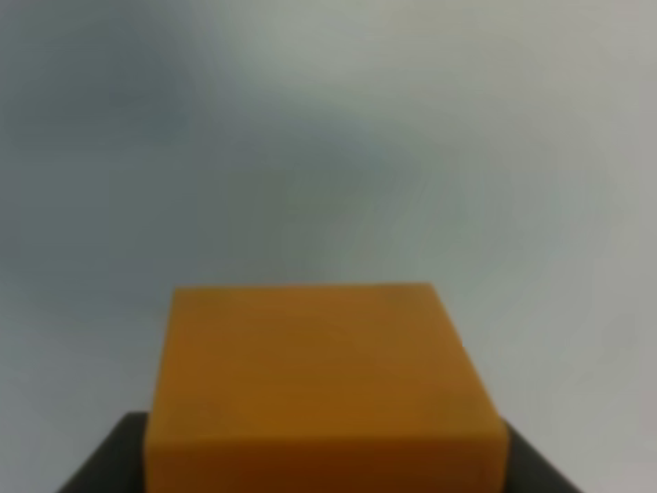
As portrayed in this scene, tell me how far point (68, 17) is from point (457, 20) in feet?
0.273

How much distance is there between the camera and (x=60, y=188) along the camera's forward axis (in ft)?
0.617

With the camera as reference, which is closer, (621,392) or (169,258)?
(169,258)

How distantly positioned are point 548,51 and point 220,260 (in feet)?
0.290

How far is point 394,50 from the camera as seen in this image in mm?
185

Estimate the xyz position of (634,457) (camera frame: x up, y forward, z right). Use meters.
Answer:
(-0.057, 0.234, 0.082)

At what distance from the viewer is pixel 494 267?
8.19 inches

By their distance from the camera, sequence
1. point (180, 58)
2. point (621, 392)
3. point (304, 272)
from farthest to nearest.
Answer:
point (621, 392), point (304, 272), point (180, 58)

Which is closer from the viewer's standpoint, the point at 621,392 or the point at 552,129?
the point at 552,129

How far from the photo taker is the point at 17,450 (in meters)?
0.213

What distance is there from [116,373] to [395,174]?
8.4 centimetres

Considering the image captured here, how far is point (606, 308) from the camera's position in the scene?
0.216 m

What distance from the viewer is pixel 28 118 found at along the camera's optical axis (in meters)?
0.181

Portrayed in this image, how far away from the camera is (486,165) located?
7.78 inches

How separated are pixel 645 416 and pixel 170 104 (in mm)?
148

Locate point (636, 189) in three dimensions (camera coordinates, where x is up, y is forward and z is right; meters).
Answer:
(0.013, 0.204, 0.073)

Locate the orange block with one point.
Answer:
[320, 417]

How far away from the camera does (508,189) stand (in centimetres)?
20.1
